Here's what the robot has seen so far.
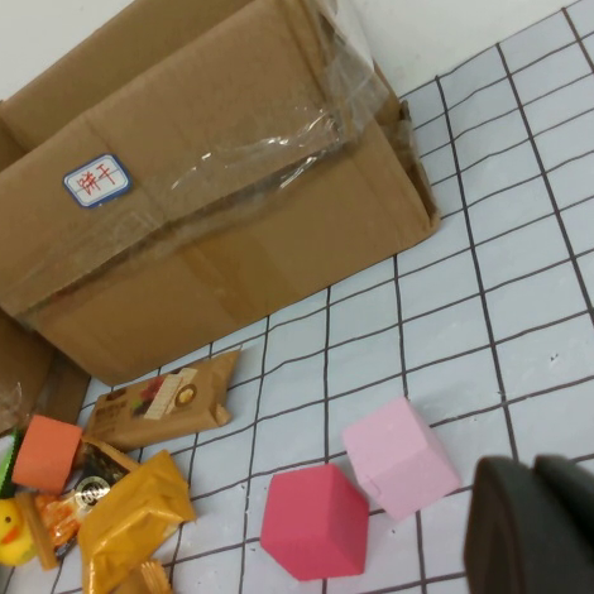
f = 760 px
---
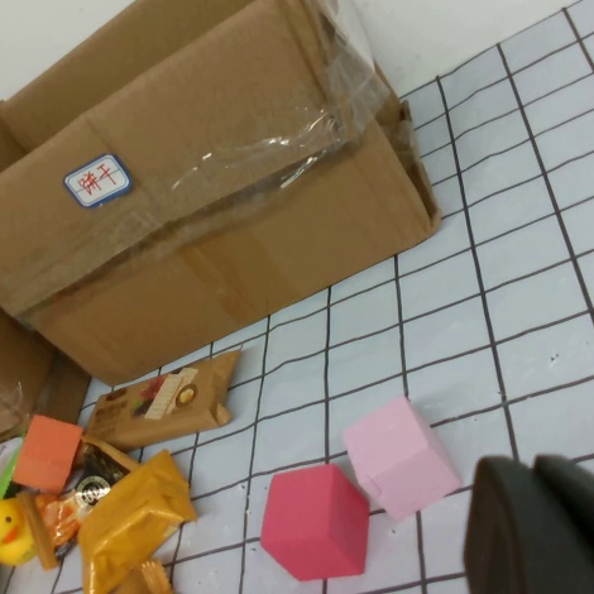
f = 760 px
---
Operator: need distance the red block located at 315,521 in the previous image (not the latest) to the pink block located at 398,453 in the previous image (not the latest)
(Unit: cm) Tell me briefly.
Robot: About 4.8 centimeters.
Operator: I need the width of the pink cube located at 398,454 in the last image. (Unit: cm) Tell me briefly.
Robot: It's about 4.2 centimeters across.
